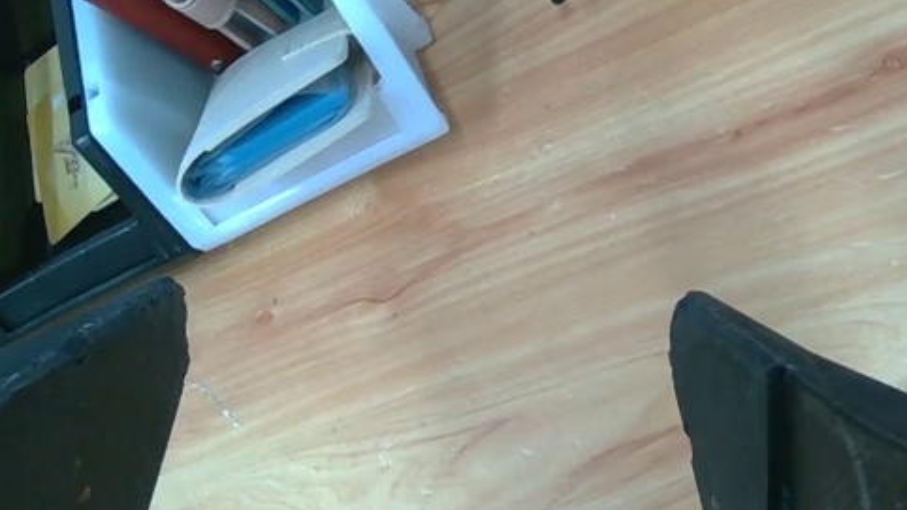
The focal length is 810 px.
Q: In order to align with the card holder seen at (258,78), should the arm translate left or right?
A: left
Q: Is the target, the white end bin seen at (392,132), left or right of where the fingers are?
A: left
Q: Guess how far the card holder seen at (258,78) is from the lens. In mm, please. Roughly is fine. Number only.
A: 319
Q: Robot self-check: advance 240 mm in gripper direction; still short of the white end bin seen at (392,132)? True or false?
A: false
